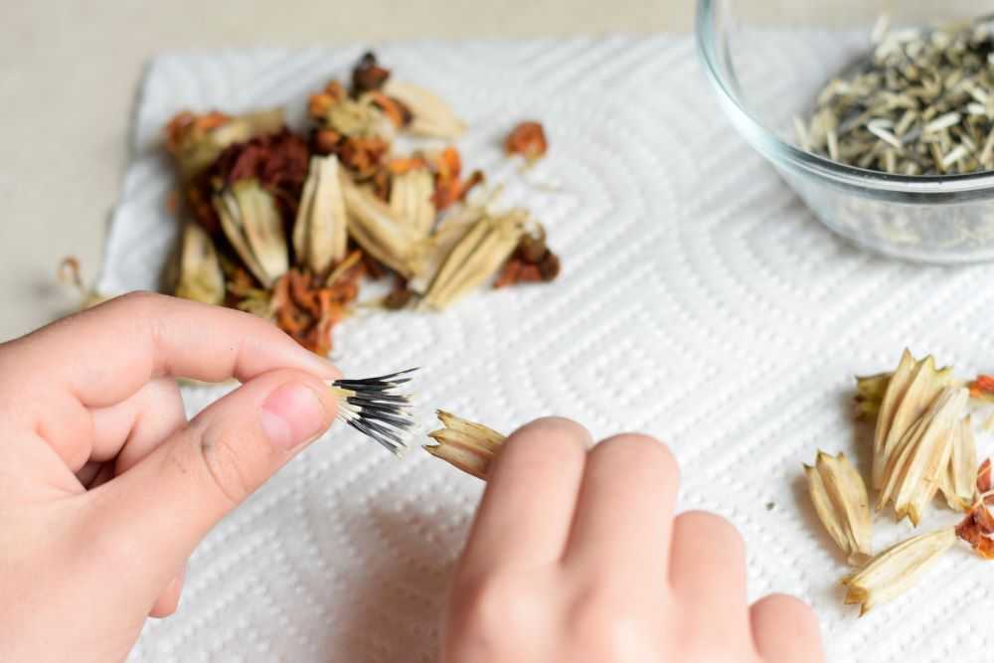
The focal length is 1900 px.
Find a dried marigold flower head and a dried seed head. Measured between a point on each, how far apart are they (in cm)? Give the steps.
Dried marigold flower head: pixel (256, 166), depth ≈ 40.6 cm
Dried seed head: pixel (214, 135), depth ≈ 41.7 cm
Gap across the image ≈ 1.3 cm
Depth gap = 41.7 − 40.6 = 1.1 cm
Distance = √(gap across the image² + depth gap²) = √(1.3² + 1.1²) = 1.7 cm
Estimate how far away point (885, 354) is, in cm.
37.5
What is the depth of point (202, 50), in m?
0.451
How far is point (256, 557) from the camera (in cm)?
36.4
